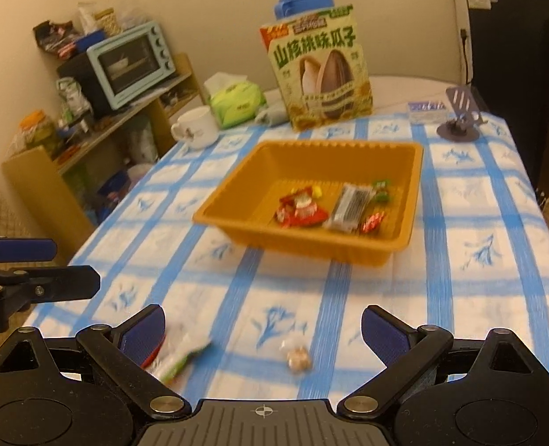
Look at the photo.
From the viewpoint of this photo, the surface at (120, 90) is 1195 mm away.
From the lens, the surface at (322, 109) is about 674 mm away.
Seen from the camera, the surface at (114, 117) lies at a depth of 1181 mm.
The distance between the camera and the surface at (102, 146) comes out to 1457 mm.
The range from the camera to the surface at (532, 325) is 253 mm.
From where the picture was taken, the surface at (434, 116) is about 591 mm away.
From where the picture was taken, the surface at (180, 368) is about 332 mm away.
